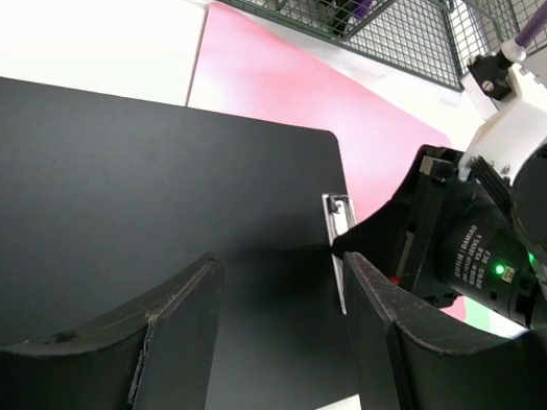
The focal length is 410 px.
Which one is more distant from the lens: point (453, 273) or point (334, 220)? Point (334, 220).
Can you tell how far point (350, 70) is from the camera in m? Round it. Around 0.41 meters.
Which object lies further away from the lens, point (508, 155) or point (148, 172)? Point (148, 172).
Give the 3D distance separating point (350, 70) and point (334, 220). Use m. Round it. Around 0.17 meters.
